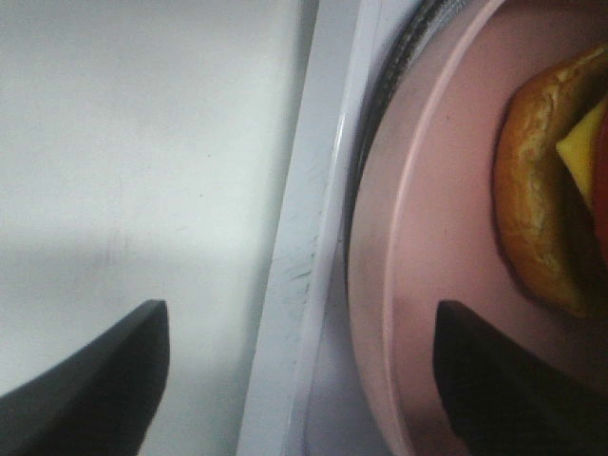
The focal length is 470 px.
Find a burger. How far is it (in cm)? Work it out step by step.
Location: (550, 195)
Edges: (550, 68), (550, 303)
Span in pixels = 303 - 68 = 235 px
True span ≈ 9.0 cm
Depth = focal length × true span / span in pixels = 470 × 9.0 / 235 = 18.0 cm
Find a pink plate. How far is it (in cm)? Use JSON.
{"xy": [432, 247], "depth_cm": 17.3}
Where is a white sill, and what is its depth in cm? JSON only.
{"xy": [304, 238], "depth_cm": 16.2}
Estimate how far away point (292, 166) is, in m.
0.18
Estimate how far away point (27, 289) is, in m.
0.15
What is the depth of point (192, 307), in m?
0.18
